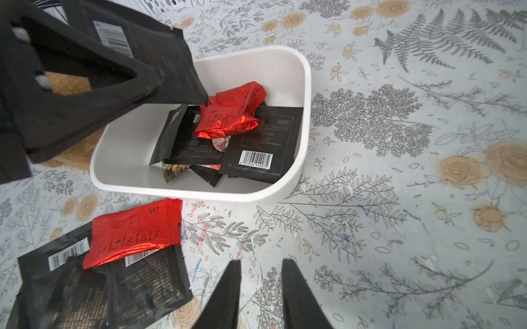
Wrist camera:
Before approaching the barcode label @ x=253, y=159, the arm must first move 1.0 centimeters left and 0.5 centimeters up.
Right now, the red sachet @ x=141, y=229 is 17.1 centimeters from the gripper tips.
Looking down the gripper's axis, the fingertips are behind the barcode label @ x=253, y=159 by 11.5 centimeters.
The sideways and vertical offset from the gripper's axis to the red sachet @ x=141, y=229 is 13.3 centimeters left and 6.2 centimeters down.
